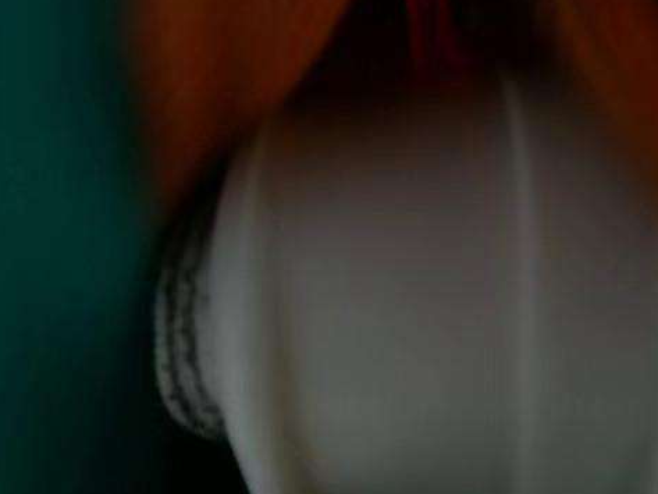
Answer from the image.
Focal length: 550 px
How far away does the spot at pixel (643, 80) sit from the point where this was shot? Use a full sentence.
From where the picture was taken, the spot at pixel (643, 80) is about 2.3 in away.
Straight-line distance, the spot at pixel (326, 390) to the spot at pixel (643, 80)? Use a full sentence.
The direct distance between the spot at pixel (326, 390) and the spot at pixel (643, 80) works out to 2.0 in.
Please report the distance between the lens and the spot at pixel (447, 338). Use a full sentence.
The spot at pixel (447, 338) has a depth from the camera of 2.5 in.
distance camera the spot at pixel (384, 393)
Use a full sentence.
The spot at pixel (384, 393) is at a depth of 2.5 in.
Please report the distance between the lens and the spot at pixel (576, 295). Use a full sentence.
The camera depth at the spot at pixel (576, 295) is 2.3 in.
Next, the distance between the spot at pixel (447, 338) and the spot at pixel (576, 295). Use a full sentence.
Going straight from the spot at pixel (447, 338) to the spot at pixel (576, 295) covers 0.6 in.
